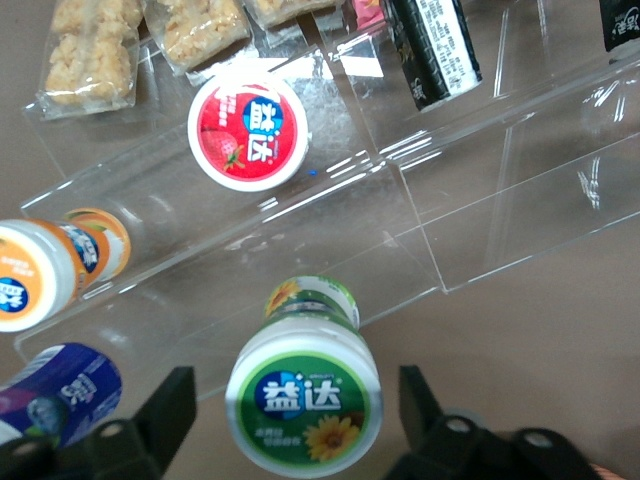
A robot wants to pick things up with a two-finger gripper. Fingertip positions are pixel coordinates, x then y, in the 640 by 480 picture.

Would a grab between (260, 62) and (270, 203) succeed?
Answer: Yes

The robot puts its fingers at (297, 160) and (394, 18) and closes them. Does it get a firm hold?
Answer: No

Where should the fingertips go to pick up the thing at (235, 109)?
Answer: [[231, 202], [290, 67]]

